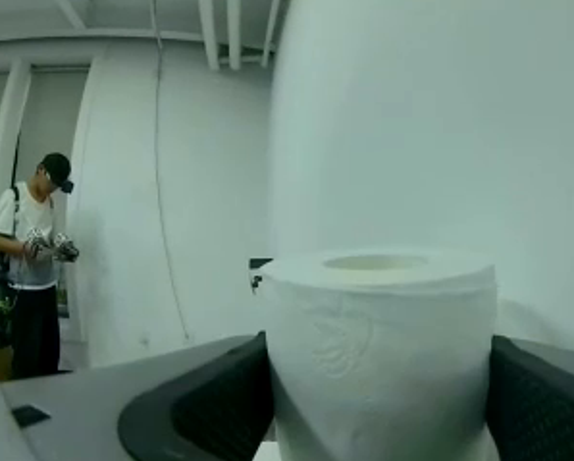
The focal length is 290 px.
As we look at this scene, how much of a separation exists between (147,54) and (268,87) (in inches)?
44.29

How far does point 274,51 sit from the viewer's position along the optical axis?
2.103 meters

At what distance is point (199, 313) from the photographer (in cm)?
233.8

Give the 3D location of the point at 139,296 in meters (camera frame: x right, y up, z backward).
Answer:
(-1.157, -0.512, -2.283)

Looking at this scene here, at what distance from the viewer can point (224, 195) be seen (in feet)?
7.783

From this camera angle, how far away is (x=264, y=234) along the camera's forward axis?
240.3 centimetres

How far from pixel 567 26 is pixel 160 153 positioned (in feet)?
8.430

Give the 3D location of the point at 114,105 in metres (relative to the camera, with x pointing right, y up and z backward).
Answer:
(-1.484, 0.977, -2.257)

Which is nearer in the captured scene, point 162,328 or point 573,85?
point 573,85

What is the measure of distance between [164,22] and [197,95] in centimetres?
67.9

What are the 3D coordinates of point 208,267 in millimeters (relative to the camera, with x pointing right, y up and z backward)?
(-613, -287, -2355)

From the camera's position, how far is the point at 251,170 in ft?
7.872

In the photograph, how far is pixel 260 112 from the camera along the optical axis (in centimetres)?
241.2

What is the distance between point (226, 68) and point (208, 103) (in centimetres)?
36.2

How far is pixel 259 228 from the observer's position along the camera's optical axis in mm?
2401

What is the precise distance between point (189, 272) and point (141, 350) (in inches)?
29.01

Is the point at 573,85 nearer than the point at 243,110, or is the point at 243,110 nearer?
the point at 573,85

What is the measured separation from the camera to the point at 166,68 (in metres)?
2.316

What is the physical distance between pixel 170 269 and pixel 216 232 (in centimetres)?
45.6

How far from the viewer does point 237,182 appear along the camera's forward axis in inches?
93.88
